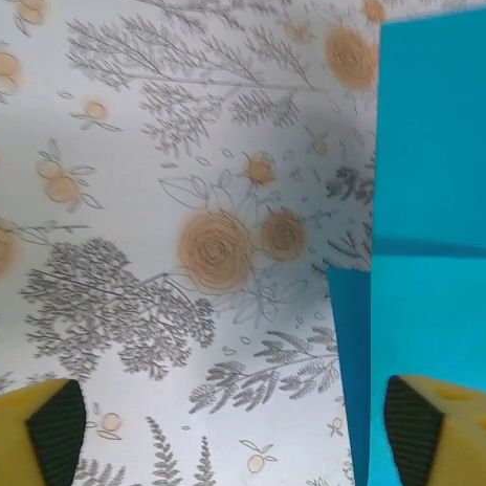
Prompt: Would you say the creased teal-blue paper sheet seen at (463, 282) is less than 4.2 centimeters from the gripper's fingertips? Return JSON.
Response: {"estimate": false}

